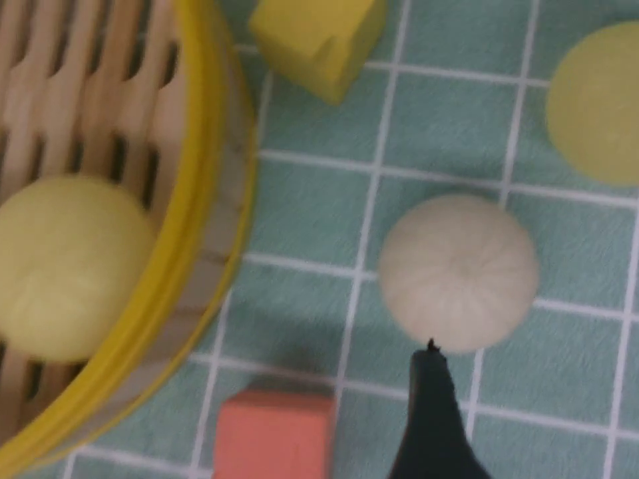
How much greater is the camera distance to pixel (x=613, y=229) than to the yellow bun located at (x=634, y=100)? I need it in millimeters.
Answer:
29 millimeters
Can you measure the yellow bun located at (x=634, y=100) to pixel (x=415, y=192)? I need it in millimeters.
Answer:
76 millimeters
depth of pixel (x=42, y=20)
I need it in millimeters.
Answer:
221 millimeters
what depth is pixel (x=572, y=289) at
I need it in millimeters.
Answer:
215 millimeters
